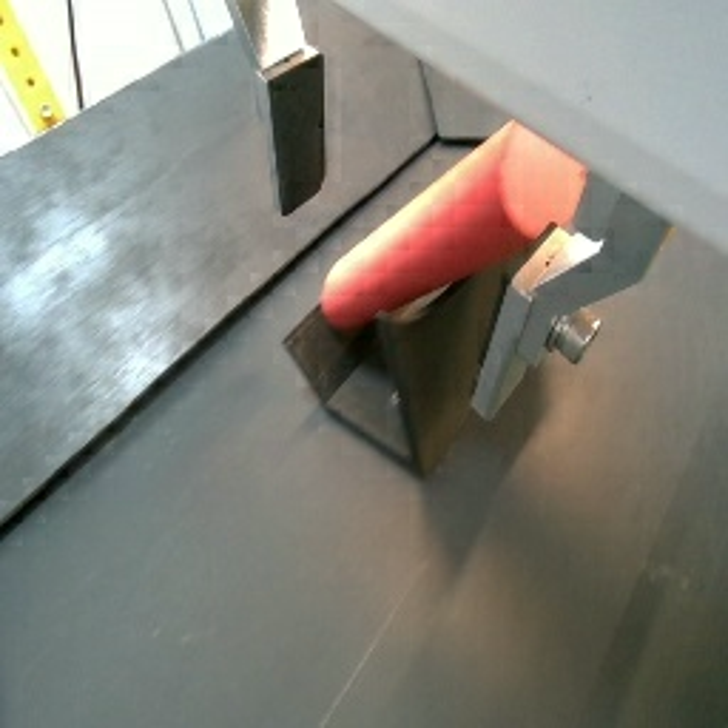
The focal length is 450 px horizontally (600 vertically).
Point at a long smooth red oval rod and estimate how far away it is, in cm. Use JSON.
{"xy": [490, 206], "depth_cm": 15.7}
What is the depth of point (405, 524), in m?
0.214
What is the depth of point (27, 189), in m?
0.366
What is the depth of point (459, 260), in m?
0.182
